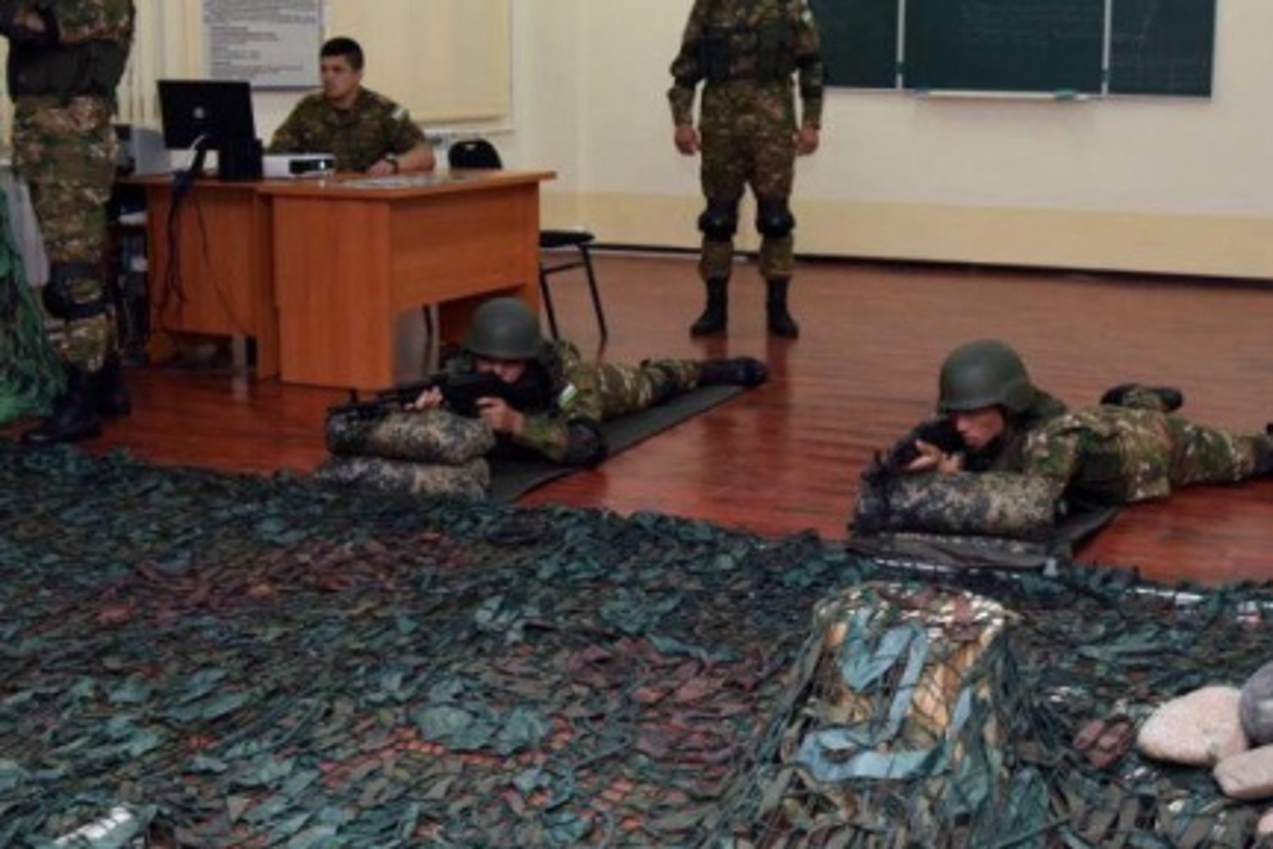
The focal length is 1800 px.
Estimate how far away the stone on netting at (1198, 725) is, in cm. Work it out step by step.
Endpoints: (1135, 739), (1246, 739)
Physical size ≈ 18.5 cm
Apparent size = 1246 - 1135 = 111 px
Distance = focal length × physical size / apparent size = 1800 × 18.5 / 111 = 300.0 cm
